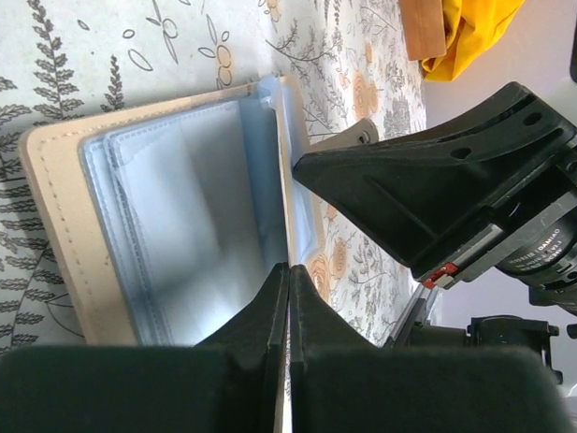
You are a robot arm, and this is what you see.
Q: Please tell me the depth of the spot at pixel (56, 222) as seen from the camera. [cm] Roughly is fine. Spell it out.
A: ten centimetres
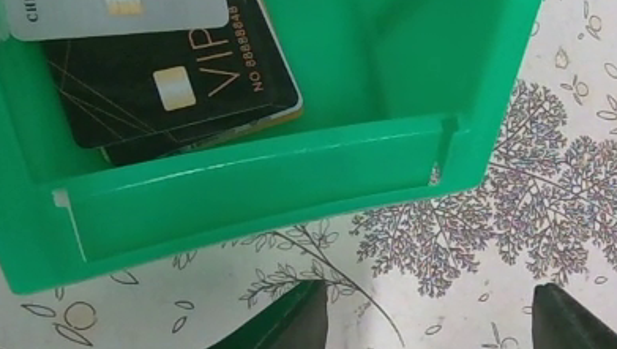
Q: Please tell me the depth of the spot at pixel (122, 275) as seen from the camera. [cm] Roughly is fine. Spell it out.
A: nineteen centimetres
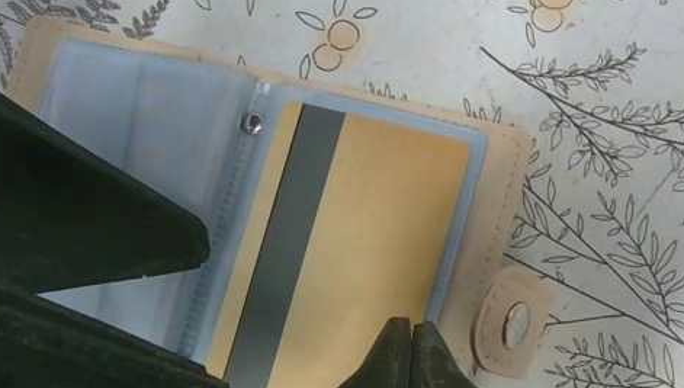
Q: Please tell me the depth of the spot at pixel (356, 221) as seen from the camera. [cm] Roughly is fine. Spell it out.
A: seventeen centimetres
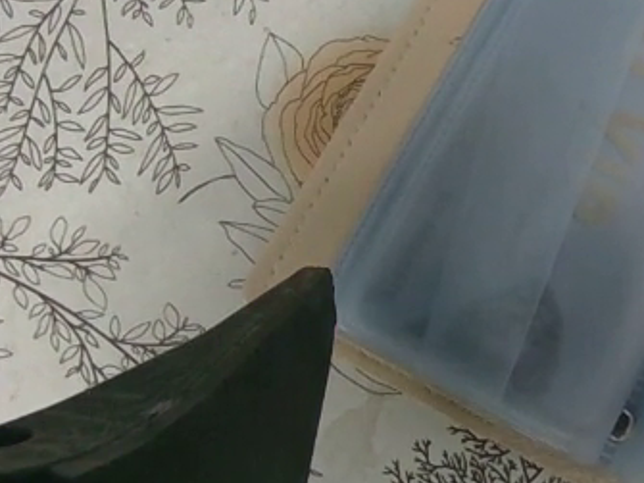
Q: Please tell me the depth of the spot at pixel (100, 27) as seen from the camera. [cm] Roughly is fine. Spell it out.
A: eighteen centimetres
